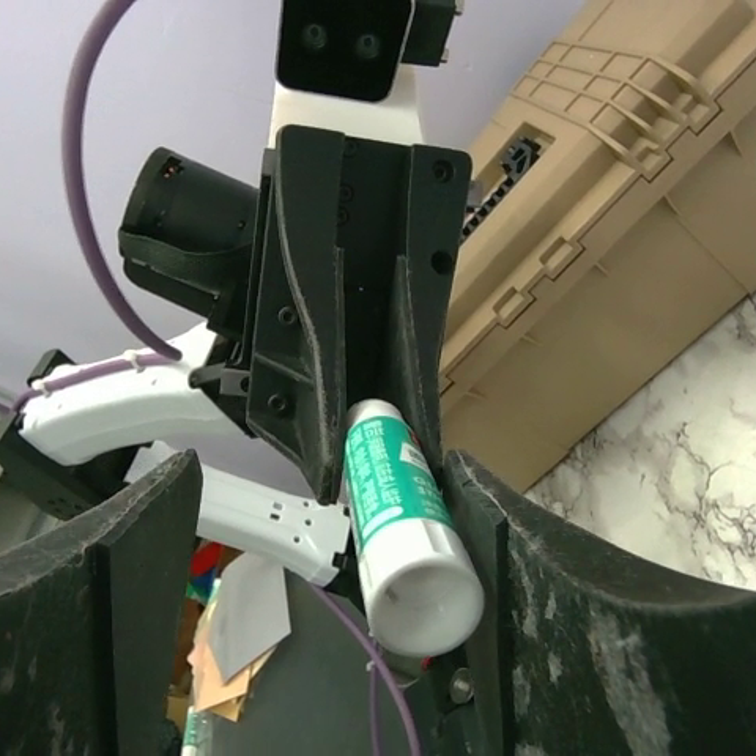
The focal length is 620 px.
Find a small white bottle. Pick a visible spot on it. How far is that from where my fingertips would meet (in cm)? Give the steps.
Where the fingertips would meet: at (319, 463), depth: about 14.9 cm
Small white bottle: at (421, 586), depth: about 9.9 cm
Ahead = object depth - fingertip depth = 9.9 - 14.9 = -5.0 cm
Right of the fingertips: about 1.8 cm
Down from the fingertips: about 1.3 cm
Straight-line distance = sqrt(ahead^2 + right^2 + down^2) = sqrt((-5.0)^2 + 1.8^2 + 1.3^2) = 5.5 cm
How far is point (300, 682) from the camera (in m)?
0.75
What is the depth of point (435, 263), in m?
0.20
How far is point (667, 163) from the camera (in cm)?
41.4
